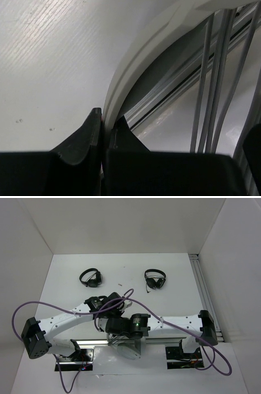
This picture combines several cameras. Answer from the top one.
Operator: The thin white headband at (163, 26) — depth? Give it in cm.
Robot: 10.1 cm
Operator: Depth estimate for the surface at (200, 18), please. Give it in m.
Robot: 0.100 m
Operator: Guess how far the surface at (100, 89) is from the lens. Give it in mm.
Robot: 259 mm
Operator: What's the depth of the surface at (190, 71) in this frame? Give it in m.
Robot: 0.264 m
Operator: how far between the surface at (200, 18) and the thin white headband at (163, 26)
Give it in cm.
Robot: 1.7 cm
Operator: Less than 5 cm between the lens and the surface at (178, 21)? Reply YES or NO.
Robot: NO
